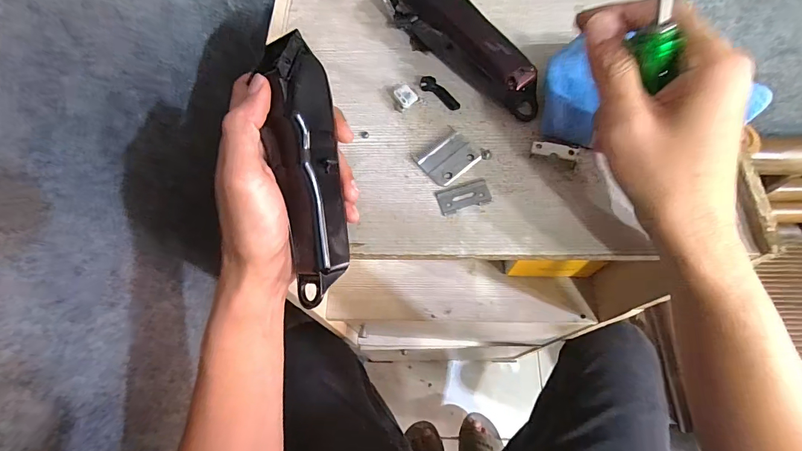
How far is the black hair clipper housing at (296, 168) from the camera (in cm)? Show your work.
Endpoints: (286, 33), (319, 303)
Real size ≈ 17.9 cm
Apparent size = √((319 - 286)² + (303 - 33)²) = 272 px
Focal length ≈ 390 px
Distance = focal length · real size / apparent size = 390 · 17.9 / 272 = 25.7 cm
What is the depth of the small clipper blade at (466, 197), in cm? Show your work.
Endpoints: (438, 205), (489, 189)
Real size ≈ 4.2 cm
Apparent size = √((489 - 438)² + (205 - 189)²) = 53 px
Distance = focal length · real size / apparent size = 390 · 4.2 / 53 = 30.9 cm
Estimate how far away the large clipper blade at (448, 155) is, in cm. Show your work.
Endpoints: (415, 163), (490, 154)
Real size ≈ 6.2 cm
Apparent size = √((490 - 415)² + (163 - 154)²) = 76 px
Distance = focal length · real size / apparent size = 390 · 6.2 / 76 = 31.8 cm
